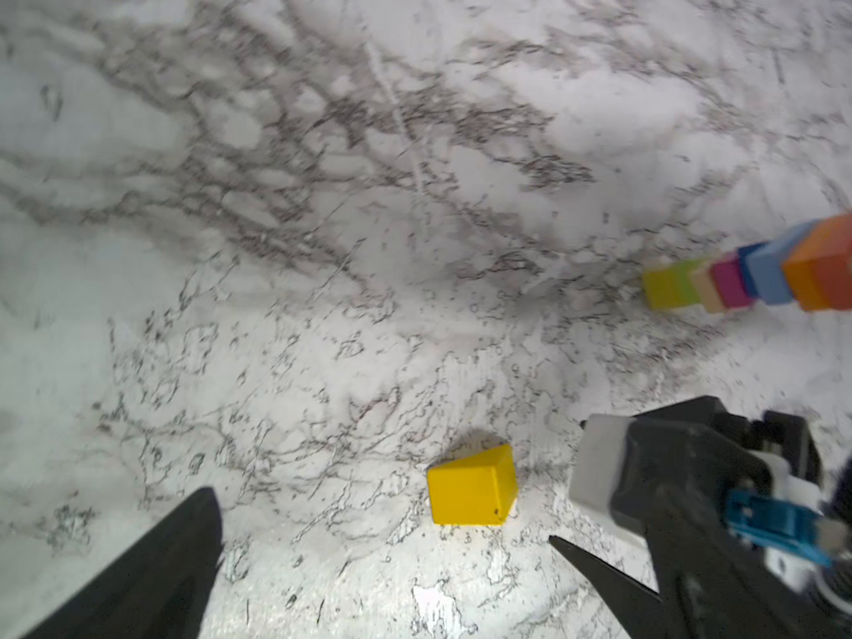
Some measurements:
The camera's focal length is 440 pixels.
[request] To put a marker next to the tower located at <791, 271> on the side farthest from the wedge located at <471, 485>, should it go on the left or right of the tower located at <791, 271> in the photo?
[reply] Right
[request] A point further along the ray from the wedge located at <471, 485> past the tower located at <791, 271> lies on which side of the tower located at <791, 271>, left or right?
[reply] Right
